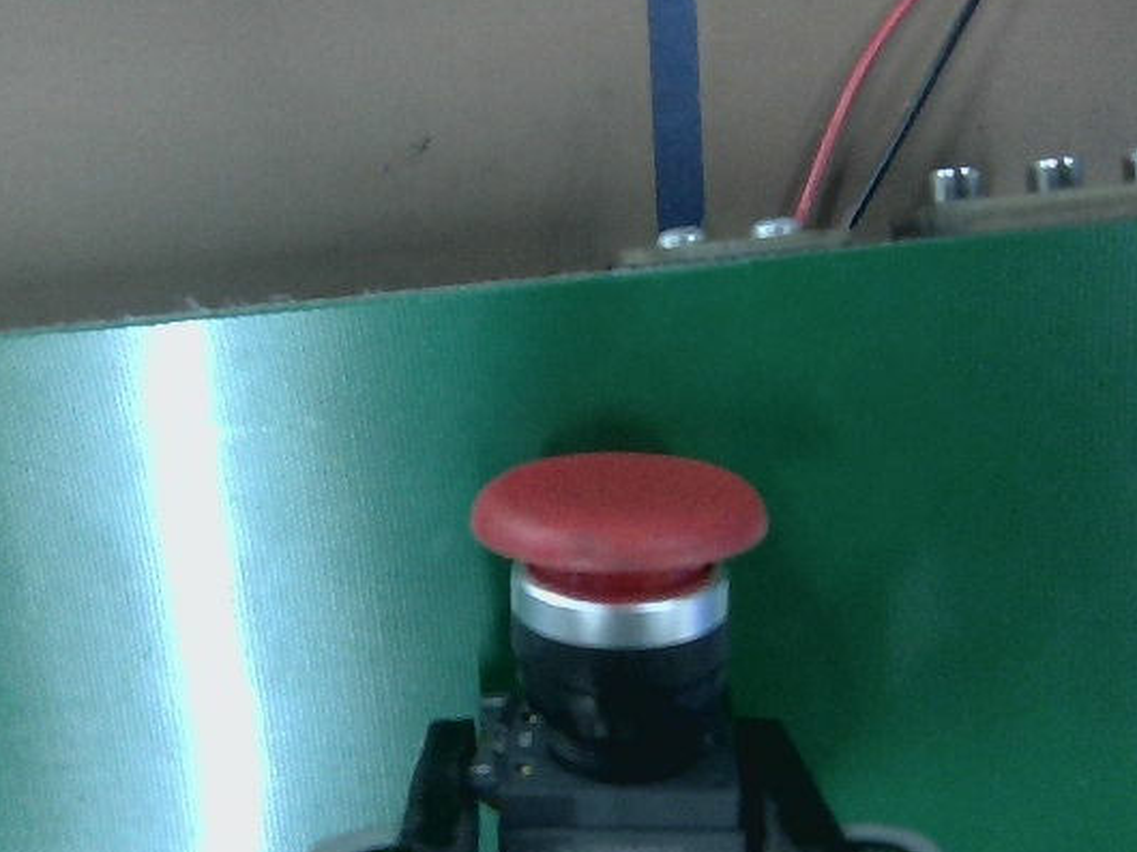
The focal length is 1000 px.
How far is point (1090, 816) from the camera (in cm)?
15.6
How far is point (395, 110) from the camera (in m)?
0.218
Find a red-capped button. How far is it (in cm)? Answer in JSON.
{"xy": [599, 522], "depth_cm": 12.9}
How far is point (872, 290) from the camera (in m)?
0.147
